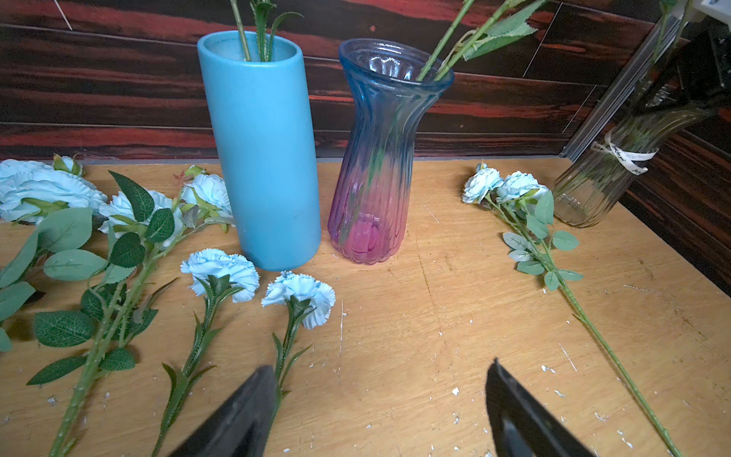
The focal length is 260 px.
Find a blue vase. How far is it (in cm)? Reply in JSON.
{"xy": [257, 99], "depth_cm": 18.2}
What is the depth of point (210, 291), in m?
0.245
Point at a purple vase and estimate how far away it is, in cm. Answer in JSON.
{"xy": [382, 183], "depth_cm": 26.1}
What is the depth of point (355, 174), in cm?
26.3
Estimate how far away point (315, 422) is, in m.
0.227
